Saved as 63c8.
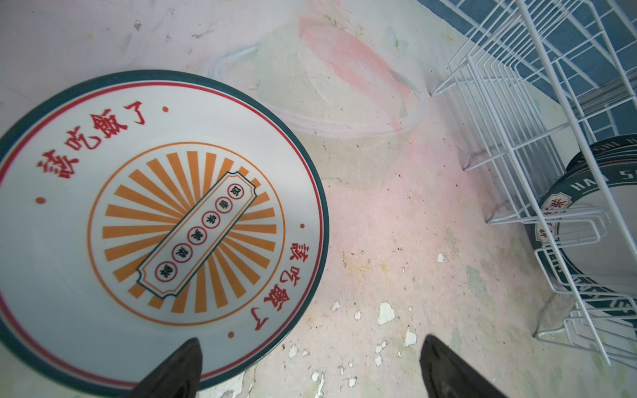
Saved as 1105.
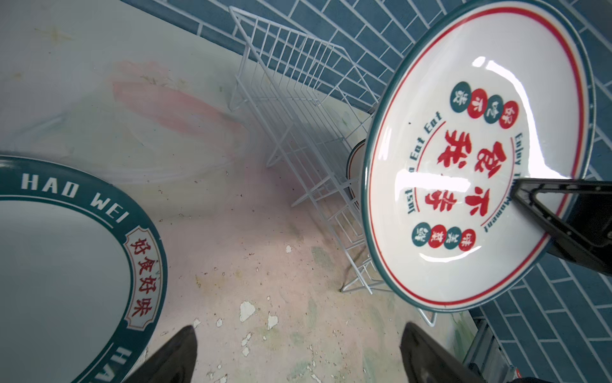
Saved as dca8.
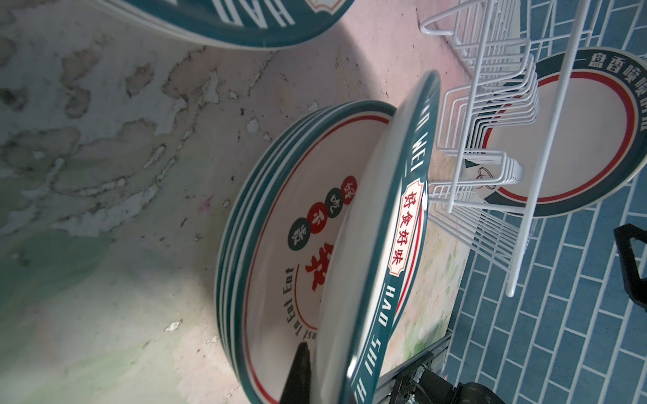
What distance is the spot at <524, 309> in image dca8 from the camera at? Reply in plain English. That's 611 millimeters.
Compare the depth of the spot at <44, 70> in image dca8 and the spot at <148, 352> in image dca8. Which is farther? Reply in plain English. The spot at <148, 352> in image dca8 is farther.
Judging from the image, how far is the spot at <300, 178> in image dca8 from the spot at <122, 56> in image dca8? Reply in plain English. Estimated: 79 millimeters.
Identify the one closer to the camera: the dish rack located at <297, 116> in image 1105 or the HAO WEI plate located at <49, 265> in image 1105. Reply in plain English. It looks like the HAO WEI plate is nearer.
